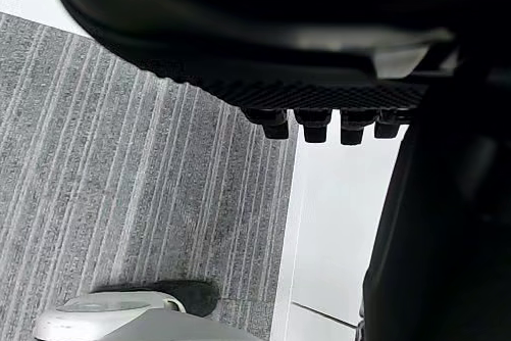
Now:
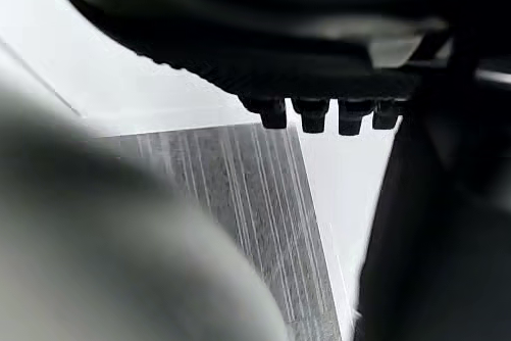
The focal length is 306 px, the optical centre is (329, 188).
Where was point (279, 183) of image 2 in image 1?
[264, 157]
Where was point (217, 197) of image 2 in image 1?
[197, 146]
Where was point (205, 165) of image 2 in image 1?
[198, 111]
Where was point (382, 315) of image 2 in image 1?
on the gripper
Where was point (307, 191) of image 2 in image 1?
[288, 176]
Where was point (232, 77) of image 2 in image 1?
on the gripper
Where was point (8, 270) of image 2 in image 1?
out of view
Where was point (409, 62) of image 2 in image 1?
on the gripper
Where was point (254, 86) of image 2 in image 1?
on the gripper
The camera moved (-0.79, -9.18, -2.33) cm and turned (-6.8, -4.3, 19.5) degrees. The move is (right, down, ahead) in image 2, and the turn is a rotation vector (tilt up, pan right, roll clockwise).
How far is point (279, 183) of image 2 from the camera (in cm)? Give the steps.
Match in image 1: (264, 157)
Lens distortion: small
Corrected for the turn = (264, 157) rotated by (6.8, 4.3, -19.5) degrees = (274, 141)
Parallax in y = 141 - 183 = -42 px
Pixels from centre = 141 - 188 = -47 px
Depth = (focal length * move down - pixels from centre * move ahead) / parallax = (306 * (-9.18) - (-47) * (-2.33)) / (-42) = (-2809.08 - 109.51) / (-42) = -2918.59 / (-42) = 69.5 cm
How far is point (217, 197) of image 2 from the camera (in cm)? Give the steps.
Match in image 1: (197, 146)
Lens distortion: small
Corrected for the turn = (197, 146) rotated by (6.8, 4.3, -19.5) degrees = (209, 153)
Parallax in y = 153 - 197 = -44 px
Pixels from centre = 153 - 188 = -35 px
Depth = (focal length * move down - pixels from centre * move ahead) / parallax = (306 * (-9.18) - (-35) * (-2.33)) / (-44) = (-2809.08 - 81.55) / (-44) = -2890.63 / (-44) = 65.7 cm
